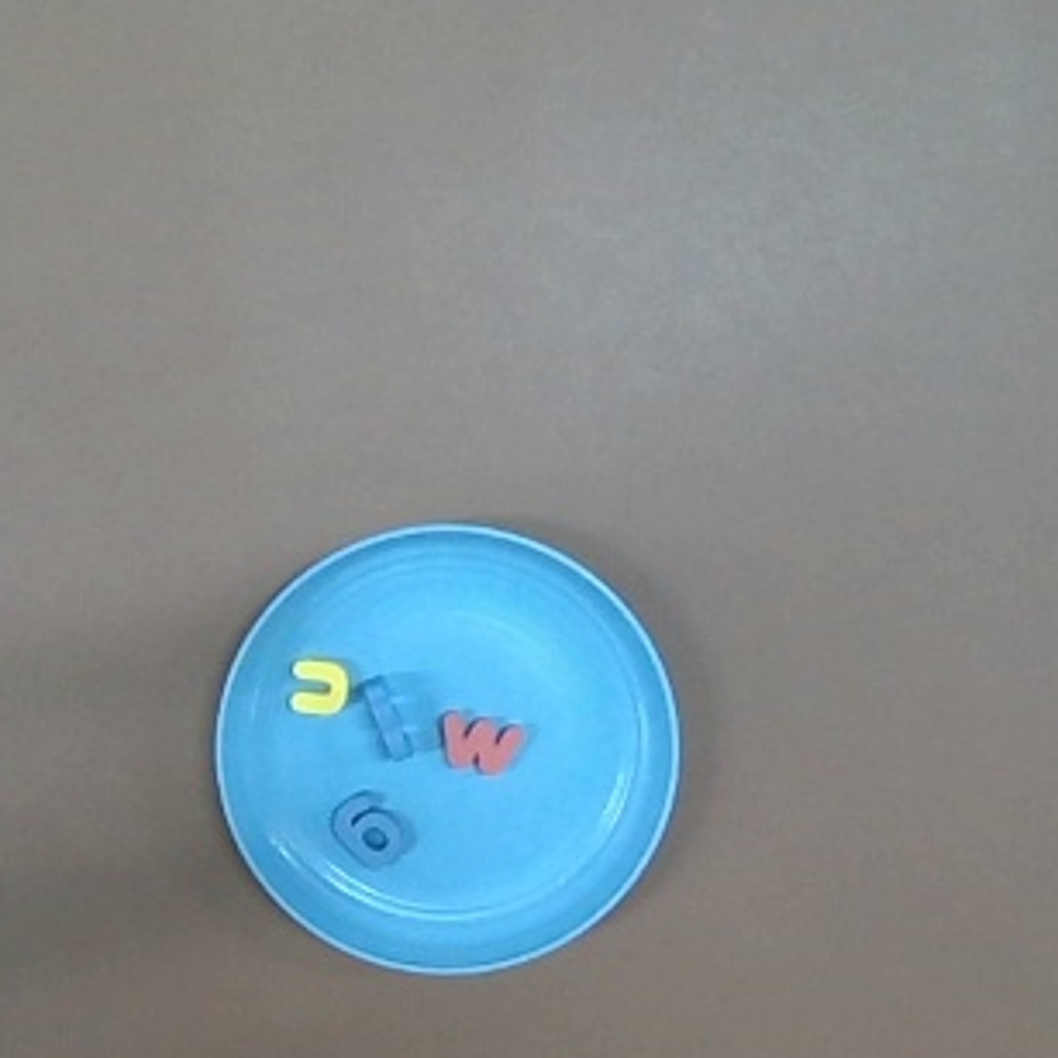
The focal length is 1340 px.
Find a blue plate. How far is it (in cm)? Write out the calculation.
Pixel: (446, 739)
Endpoints: (218, 749), (677, 749)
Size in pixels = 677 - 218 = 459 px
Real size ~ 19.6 cm
Distance = focal length * real size / size in pixels = 1340 * 19.6 / 459 = 57.2 cm
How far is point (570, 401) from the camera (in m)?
0.57
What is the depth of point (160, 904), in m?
0.61
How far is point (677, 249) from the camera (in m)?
0.55
